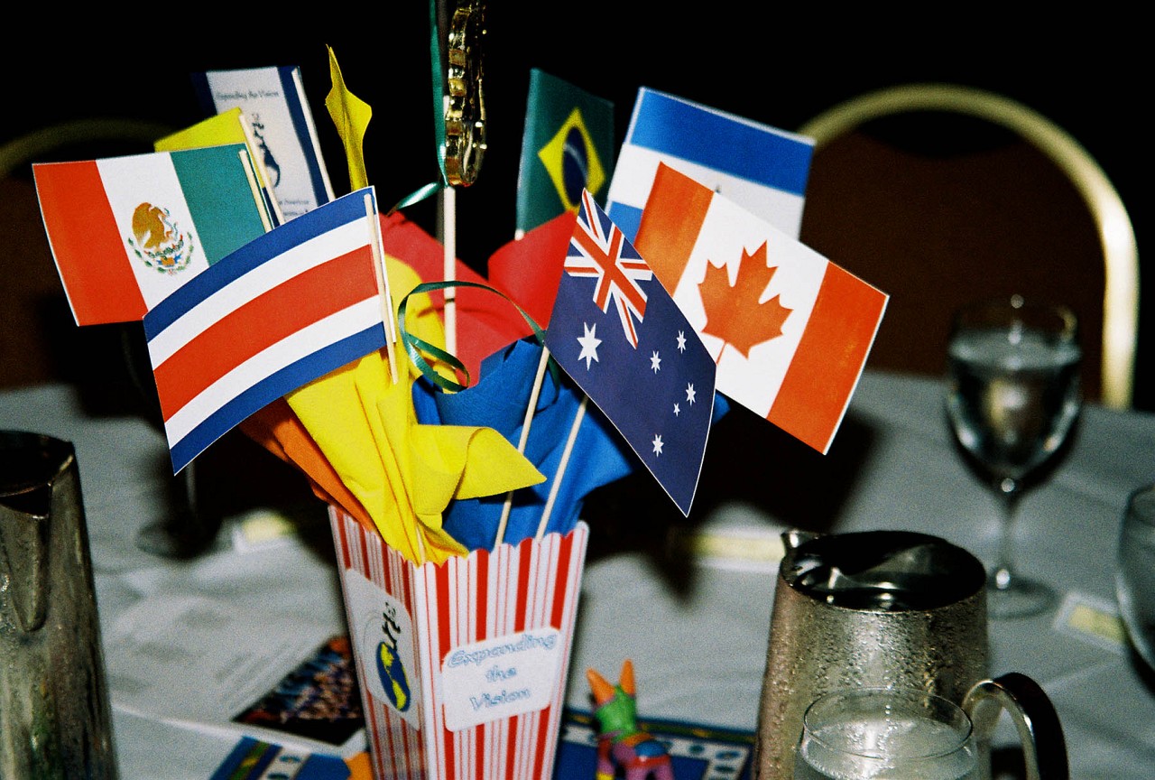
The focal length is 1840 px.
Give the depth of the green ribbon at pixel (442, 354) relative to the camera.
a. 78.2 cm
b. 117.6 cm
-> a. 78.2 cm
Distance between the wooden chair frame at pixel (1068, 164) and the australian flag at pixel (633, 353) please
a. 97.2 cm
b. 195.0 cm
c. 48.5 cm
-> a. 97.2 cm
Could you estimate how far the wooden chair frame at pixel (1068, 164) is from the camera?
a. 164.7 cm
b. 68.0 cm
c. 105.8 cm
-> a. 164.7 cm
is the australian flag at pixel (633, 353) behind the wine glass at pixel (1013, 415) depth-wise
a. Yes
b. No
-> b. No
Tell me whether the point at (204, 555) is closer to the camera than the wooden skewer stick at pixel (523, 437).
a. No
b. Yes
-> a. No
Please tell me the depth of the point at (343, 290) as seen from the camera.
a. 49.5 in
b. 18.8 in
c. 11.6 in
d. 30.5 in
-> d. 30.5 in
